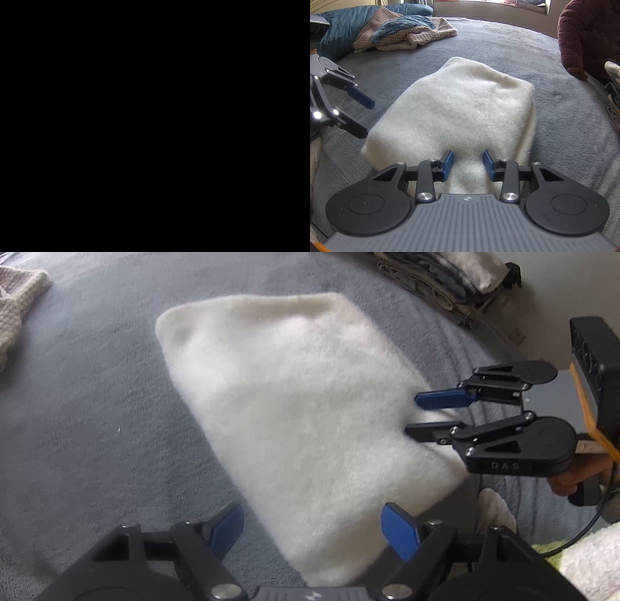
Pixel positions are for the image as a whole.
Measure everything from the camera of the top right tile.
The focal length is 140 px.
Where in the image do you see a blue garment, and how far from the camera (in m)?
(404, 24), 0.455 m

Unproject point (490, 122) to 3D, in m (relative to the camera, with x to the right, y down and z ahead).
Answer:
(0.026, -0.002, 0.161)

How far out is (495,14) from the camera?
1222mm

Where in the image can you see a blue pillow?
(339, 29)

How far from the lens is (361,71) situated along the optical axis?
386mm

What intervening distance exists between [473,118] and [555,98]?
0.791 ft

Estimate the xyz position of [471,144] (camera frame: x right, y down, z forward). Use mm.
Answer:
(3, 20, 148)

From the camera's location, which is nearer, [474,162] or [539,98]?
[474,162]

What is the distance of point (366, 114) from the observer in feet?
0.844

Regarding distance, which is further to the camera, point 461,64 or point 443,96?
point 461,64

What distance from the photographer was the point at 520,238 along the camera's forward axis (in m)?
0.035

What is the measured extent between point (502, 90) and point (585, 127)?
8.31 inches

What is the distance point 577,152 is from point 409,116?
27.9 cm

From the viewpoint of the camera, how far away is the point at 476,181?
0.134 meters

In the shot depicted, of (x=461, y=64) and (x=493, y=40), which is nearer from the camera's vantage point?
(x=461, y=64)

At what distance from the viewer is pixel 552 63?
418 millimetres

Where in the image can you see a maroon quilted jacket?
(589, 39)

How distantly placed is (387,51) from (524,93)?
56.6 cm

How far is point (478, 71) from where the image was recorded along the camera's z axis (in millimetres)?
238

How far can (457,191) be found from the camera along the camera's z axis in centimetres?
13.4

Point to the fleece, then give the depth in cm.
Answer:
(461, 108), 17.9 cm
